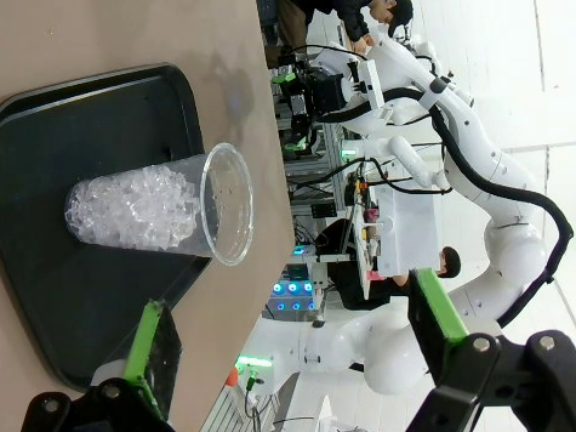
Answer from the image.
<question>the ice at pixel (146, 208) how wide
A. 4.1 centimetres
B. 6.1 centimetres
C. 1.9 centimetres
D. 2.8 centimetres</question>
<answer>B</answer>
